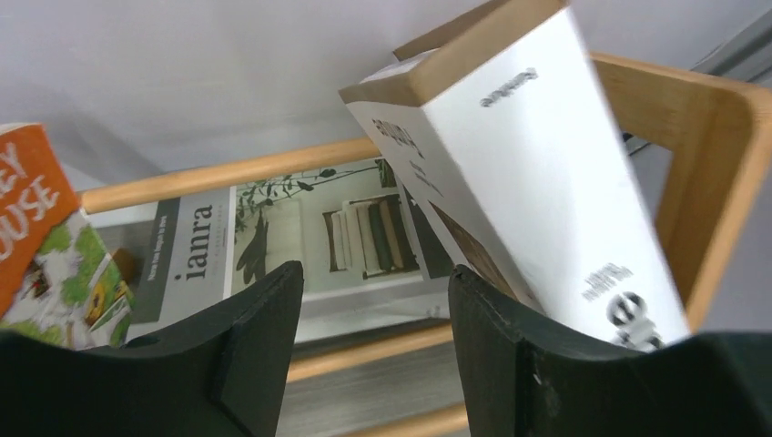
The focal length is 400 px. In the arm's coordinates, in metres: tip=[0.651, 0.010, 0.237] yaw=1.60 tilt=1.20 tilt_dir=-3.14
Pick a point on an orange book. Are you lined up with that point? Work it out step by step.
Orange book: pixel (66, 295)
Spot straight below the gripper: (365, 308)
Gap right in the picture: about -0.163 m
Gap up in the picture: about 0.001 m
Picture right, in the arm's axes = (cos(yaw), sin(yaw)) = (cos(1.60), sin(1.60)) = (-0.029, 1.000)
Picture up, in the arm's axes = (-sin(yaw), cos(yaw)) = (-1.000, -0.029)
Move = gap right * picture right + gap up * picture up = -0.163 * (-0.029, 1.000) + 0.001 * (-1.000, -0.029) = (0.004, -0.163) m
Target = tip + move = (0.651, 0.010) + (0.004, -0.163) = (0.655, -0.153) m
Distance to move = sqrt(0.004^2 + (-0.163)^2) = 0.163 m
Lined up (within 0.02 m)? 0.163 >= 0.02, so no
